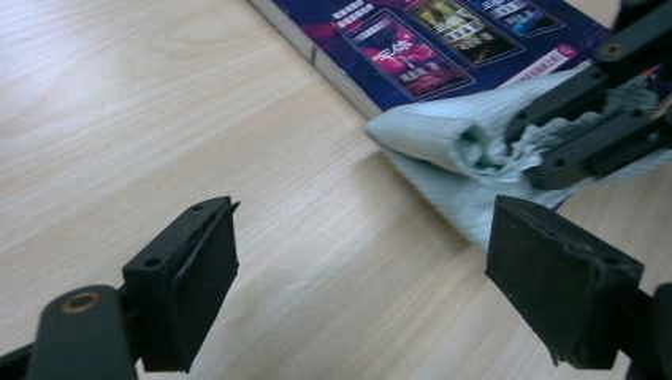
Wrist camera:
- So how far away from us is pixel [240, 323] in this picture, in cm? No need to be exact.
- approximately 12 cm
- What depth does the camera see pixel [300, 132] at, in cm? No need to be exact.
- approximately 16 cm
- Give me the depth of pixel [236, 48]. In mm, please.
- approximately 183 mm
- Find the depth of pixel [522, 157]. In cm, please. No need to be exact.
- approximately 13 cm
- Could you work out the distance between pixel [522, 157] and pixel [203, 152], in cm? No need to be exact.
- approximately 13 cm
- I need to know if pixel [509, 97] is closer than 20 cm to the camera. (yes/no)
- yes
